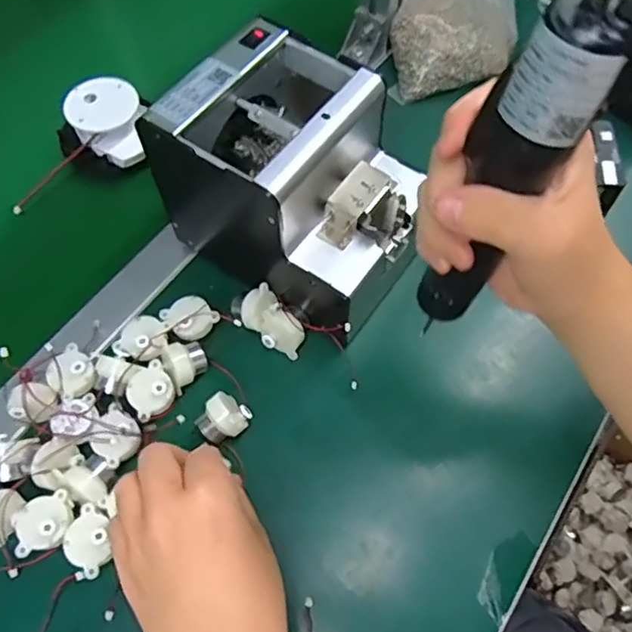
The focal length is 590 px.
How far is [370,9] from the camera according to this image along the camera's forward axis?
1.922 ft

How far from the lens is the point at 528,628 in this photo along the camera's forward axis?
19.92 inches

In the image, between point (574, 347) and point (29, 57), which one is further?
point (29, 57)

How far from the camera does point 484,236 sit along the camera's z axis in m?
0.268

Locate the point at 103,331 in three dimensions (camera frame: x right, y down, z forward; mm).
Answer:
(-170, 12, 480)

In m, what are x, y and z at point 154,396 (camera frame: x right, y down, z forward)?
(-0.114, 0.057, 0.424)

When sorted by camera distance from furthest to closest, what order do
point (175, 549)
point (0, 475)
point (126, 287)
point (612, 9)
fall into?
point (126, 287)
point (0, 475)
point (175, 549)
point (612, 9)

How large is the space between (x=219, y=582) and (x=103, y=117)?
0.406 metres

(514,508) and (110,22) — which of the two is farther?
(110,22)

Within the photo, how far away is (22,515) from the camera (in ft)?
1.285

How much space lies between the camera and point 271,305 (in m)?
0.461

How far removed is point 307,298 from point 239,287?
6.7 centimetres

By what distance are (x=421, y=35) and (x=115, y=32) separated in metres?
0.561

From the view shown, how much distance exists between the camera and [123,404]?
42.8 cm

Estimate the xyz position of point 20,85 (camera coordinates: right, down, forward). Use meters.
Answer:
(-0.456, -0.357, 0.934)

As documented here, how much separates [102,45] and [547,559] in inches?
40.65

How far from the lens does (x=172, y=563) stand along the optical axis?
0.308 m

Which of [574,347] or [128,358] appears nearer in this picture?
[574,347]

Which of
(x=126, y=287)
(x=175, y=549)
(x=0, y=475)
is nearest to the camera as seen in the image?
(x=175, y=549)

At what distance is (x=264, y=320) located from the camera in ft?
1.481

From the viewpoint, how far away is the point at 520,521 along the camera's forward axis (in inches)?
23.12

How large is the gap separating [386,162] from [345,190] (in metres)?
0.069

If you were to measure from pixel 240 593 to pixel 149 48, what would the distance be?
0.884 meters
